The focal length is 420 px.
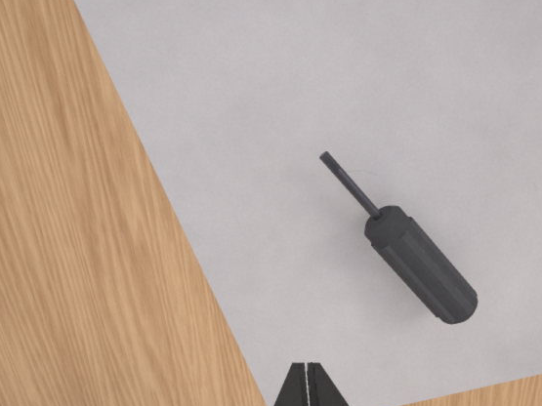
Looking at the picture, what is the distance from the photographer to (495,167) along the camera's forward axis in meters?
0.200

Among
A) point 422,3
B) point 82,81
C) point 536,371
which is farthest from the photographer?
point 536,371

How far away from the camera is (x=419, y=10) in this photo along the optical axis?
18.0 cm

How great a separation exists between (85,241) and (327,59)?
159mm

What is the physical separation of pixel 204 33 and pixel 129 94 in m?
0.046

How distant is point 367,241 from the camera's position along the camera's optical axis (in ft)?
0.715

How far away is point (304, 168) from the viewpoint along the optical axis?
20.7 centimetres

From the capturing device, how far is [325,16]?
183 millimetres

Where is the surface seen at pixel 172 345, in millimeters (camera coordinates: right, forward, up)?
(-59, 251, -85)

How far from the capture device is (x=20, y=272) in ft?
0.789

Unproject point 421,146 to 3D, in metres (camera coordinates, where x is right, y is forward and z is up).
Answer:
(0.072, 0.199, 0.027)

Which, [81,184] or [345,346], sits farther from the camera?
[345,346]

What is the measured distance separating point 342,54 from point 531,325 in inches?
7.08

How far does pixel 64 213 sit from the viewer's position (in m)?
0.226

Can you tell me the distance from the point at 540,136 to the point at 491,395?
0.156 m

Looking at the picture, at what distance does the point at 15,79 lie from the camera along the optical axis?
0.203m
